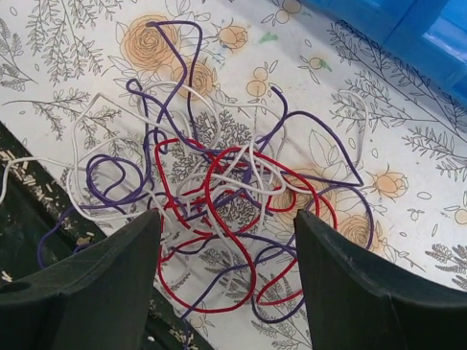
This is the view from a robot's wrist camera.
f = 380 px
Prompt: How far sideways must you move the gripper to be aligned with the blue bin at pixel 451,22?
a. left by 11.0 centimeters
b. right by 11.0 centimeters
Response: b

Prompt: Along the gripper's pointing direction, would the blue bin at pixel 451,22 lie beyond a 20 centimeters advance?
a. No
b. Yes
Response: a

